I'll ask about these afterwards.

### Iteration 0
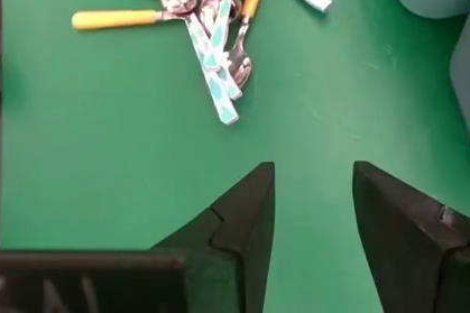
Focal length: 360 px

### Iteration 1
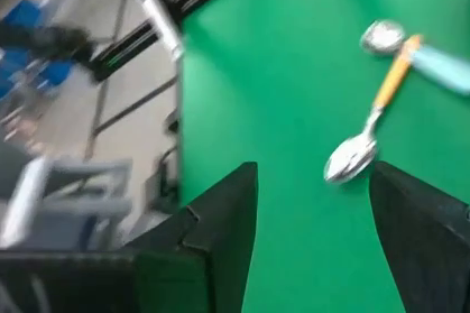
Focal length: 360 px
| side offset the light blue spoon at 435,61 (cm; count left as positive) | -15.0 |
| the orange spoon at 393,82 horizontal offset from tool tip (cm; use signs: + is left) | -11.2 |
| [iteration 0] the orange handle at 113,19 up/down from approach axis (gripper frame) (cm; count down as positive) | -1.5 |
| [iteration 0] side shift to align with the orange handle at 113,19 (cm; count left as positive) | 19.0 |
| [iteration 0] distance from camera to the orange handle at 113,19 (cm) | 39.1 |
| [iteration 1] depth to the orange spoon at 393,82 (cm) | 39.2 |
